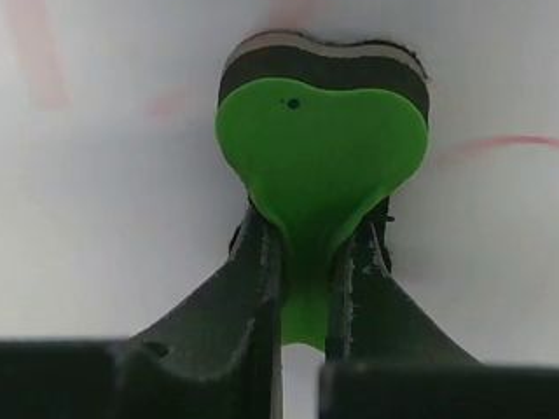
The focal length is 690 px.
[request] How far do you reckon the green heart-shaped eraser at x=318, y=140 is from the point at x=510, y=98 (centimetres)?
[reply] Roughly 4.0cm.
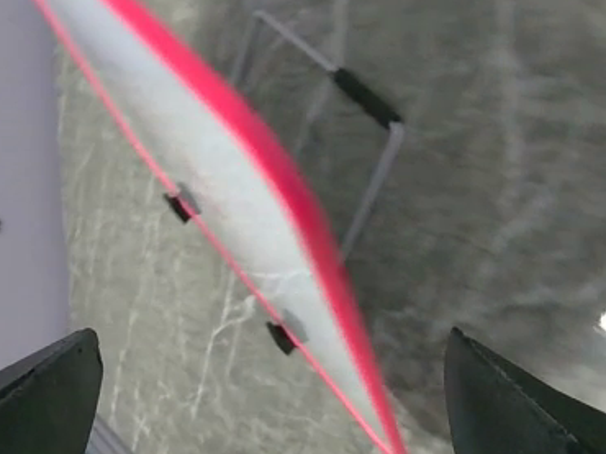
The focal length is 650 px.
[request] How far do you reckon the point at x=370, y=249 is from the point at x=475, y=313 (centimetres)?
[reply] Roughly 7.8cm.
